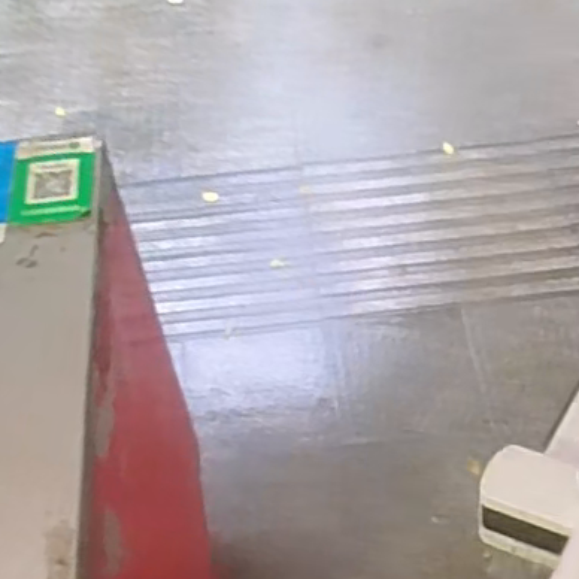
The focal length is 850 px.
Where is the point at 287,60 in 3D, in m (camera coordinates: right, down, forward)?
(-0.004, -0.669, 2.550)

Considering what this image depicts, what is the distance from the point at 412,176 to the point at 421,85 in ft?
1.179

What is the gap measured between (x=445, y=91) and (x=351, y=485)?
1.314 m

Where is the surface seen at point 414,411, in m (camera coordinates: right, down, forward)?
(0.260, 0.253, 1.742)

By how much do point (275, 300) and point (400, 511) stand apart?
0.647 metres

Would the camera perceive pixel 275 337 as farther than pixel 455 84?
No

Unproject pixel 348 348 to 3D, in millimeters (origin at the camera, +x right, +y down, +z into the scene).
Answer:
(131, 131, 1869)

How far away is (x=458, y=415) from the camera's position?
1.726 metres

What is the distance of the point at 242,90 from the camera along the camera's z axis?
2.475 meters

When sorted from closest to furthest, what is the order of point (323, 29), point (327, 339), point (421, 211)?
point (327, 339)
point (421, 211)
point (323, 29)

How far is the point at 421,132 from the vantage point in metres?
2.330

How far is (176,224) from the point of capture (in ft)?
7.062

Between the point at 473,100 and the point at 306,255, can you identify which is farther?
the point at 473,100

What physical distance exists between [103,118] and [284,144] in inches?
21.48

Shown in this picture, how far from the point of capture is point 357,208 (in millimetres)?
2168

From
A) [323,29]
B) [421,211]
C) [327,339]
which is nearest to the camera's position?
[327,339]

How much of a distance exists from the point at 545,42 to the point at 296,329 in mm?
1275

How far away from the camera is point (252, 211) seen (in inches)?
85.39

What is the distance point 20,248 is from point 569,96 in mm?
1934

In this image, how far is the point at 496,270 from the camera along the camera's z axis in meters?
1.960

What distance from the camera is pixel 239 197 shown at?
86.98 inches

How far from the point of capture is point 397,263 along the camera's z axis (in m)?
2.021

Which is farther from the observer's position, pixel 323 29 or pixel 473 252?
pixel 323 29
